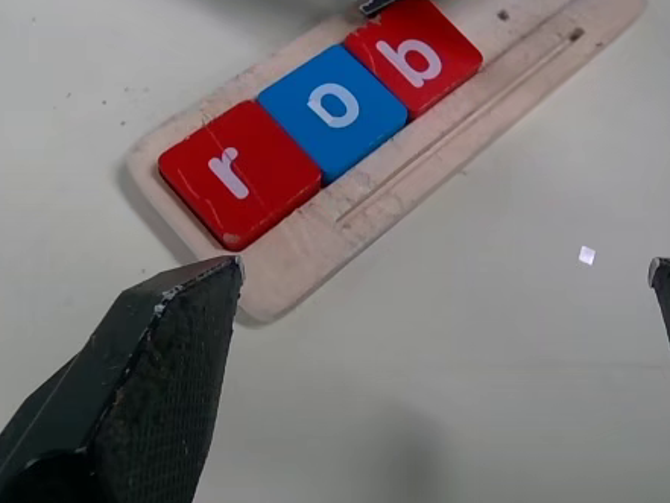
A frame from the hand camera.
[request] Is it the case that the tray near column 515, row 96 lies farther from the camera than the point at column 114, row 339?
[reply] Yes
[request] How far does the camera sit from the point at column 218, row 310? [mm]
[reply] It's roughly 94mm from the lens.
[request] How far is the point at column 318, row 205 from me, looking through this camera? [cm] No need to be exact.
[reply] Around 16cm.
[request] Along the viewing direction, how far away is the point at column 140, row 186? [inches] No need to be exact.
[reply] About 6in from the camera.
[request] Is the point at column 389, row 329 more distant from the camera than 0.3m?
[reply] No
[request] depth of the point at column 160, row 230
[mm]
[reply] 155mm or so.
